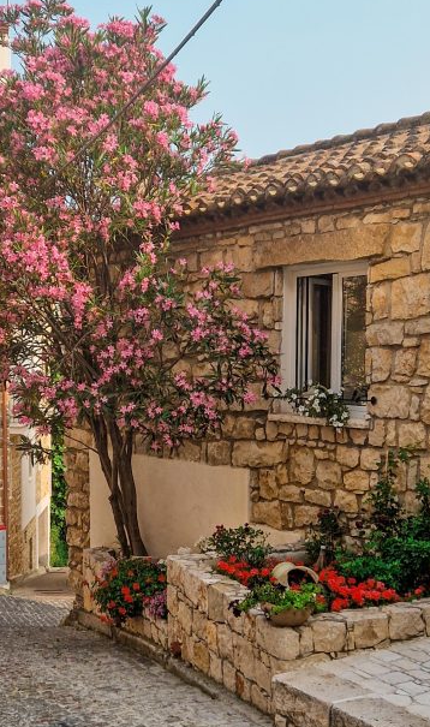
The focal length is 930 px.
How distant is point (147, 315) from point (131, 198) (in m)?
1.05

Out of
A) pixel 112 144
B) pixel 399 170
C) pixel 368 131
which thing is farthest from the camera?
pixel 368 131

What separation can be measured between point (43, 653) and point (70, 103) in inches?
190

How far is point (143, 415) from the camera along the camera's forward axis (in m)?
8.69

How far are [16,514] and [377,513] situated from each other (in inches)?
528

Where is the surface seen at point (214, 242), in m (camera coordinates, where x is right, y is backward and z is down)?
(-0.01, -9.28, -1.22)

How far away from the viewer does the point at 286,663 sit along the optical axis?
18.4ft

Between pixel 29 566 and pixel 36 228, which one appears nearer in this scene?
pixel 36 228

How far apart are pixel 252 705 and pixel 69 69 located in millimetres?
5707

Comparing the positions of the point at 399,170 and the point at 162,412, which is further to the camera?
the point at 162,412

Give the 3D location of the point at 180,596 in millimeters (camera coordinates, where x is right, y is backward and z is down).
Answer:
(-261, -7353, 1802)

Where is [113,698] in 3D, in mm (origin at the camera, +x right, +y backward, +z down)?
(-658, -6260, 2185)

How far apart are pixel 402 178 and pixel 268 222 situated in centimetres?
189

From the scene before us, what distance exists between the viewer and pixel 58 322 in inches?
334

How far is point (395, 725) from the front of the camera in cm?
466

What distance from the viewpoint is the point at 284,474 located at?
8470mm

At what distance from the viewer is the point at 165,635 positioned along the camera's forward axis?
7.74 m

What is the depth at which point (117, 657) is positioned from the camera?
7.99 metres

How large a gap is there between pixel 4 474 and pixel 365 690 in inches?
533

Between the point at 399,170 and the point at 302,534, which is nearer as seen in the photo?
the point at 399,170

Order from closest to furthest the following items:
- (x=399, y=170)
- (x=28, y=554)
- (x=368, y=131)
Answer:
(x=399, y=170), (x=368, y=131), (x=28, y=554)

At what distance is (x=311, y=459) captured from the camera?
813 centimetres

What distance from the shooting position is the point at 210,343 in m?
8.50
